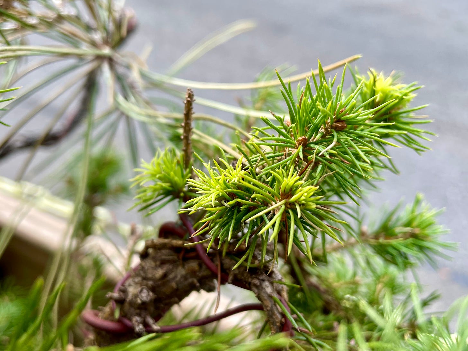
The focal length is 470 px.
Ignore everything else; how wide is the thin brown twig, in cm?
Approximately 0.2cm.

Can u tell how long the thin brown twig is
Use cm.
Approximately 2.4cm.

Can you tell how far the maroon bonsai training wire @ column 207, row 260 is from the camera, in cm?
Approximately 12.4cm.

